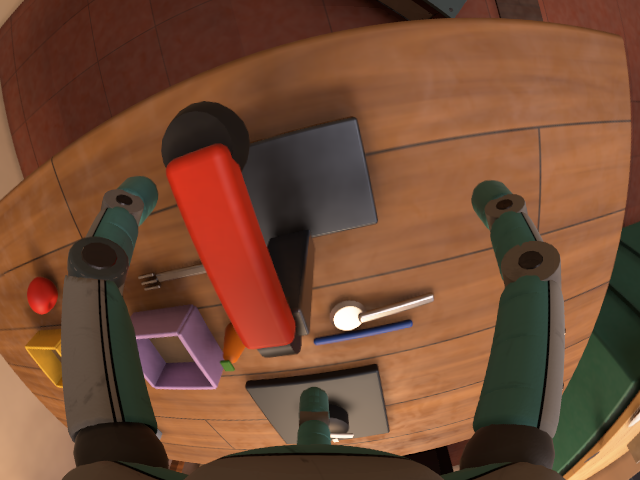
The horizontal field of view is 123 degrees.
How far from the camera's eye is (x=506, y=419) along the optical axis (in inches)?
1.89

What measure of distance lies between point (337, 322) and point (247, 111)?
0.735 ft

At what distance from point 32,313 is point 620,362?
4.795ft

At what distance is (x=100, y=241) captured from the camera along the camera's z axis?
8.3 centimetres

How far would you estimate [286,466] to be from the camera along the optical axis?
25mm

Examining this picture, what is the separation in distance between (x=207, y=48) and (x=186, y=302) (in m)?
0.930

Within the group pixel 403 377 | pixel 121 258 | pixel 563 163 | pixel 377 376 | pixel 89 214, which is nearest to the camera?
pixel 121 258

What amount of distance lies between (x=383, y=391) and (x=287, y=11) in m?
1.072

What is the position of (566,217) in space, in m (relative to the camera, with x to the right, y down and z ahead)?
(0.284, -0.026, 0.261)

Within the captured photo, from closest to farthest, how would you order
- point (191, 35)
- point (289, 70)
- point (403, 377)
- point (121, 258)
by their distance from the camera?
point (121, 258) < point (289, 70) < point (403, 377) < point (191, 35)

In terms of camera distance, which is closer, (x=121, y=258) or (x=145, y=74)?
(x=121, y=258)

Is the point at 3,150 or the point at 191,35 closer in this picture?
the point at 191,35

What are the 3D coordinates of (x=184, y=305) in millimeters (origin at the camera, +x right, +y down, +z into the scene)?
(-156, 76, 315)

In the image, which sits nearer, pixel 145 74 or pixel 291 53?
pixel 291 53

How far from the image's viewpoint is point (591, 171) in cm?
23.6

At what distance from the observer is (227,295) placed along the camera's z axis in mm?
127

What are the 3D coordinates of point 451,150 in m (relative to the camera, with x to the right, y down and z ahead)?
(0.116, -0.079, 0.239)

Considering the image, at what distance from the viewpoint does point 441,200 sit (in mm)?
259

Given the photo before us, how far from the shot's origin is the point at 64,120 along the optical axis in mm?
909

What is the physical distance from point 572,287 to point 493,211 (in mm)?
340

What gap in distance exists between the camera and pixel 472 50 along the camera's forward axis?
0.198 m

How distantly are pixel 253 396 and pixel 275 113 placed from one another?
35.2 cm

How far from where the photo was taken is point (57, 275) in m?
0.309
